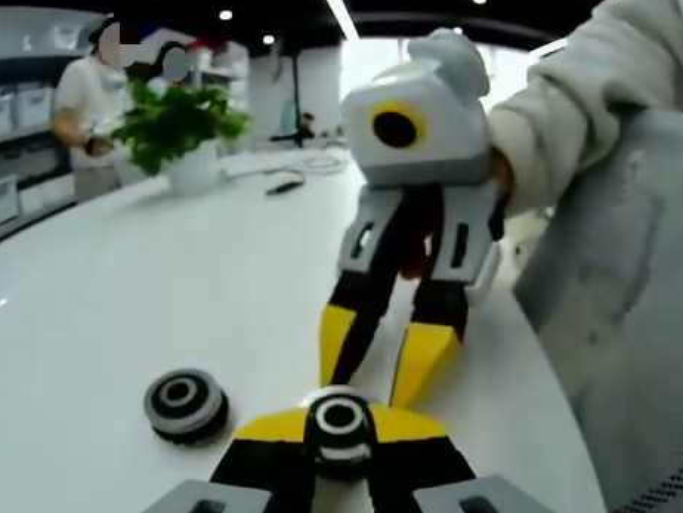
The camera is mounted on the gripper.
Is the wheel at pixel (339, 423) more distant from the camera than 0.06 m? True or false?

True.

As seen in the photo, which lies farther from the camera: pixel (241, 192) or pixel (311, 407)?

Pixel (241, 192).

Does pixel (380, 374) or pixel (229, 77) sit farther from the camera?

Pixel (229, 77).

